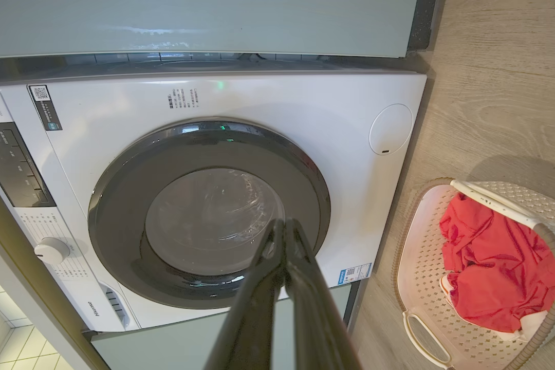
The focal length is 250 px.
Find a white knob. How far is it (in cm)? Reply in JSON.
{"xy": [51, 250], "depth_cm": 46.4}
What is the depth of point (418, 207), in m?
0.435
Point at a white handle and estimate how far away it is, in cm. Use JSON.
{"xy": [480, 194], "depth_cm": 29.5}
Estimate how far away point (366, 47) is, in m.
0.464
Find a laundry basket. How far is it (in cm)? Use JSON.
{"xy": [466, 335], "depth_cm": 41.4}
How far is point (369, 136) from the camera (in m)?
0.541
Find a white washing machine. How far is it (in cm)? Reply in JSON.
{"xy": [147, 158], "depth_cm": 41.1}
